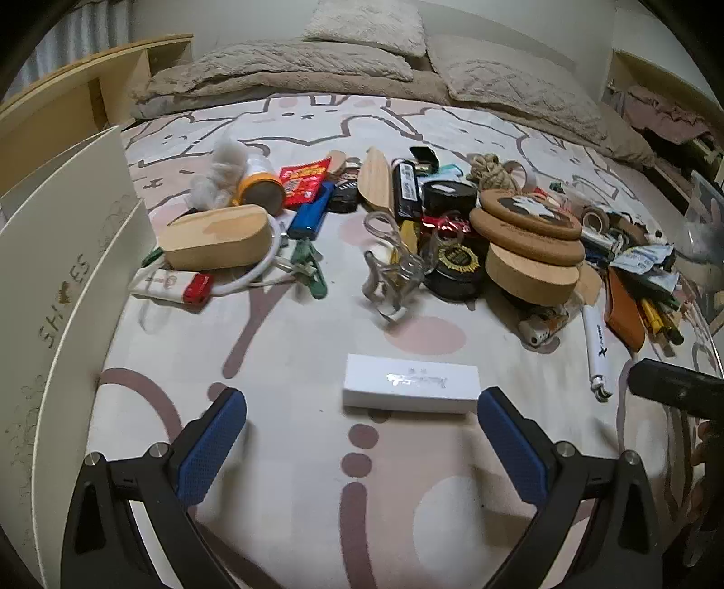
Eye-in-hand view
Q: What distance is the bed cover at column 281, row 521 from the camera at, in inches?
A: 4 in
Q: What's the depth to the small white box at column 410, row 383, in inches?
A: 5 in
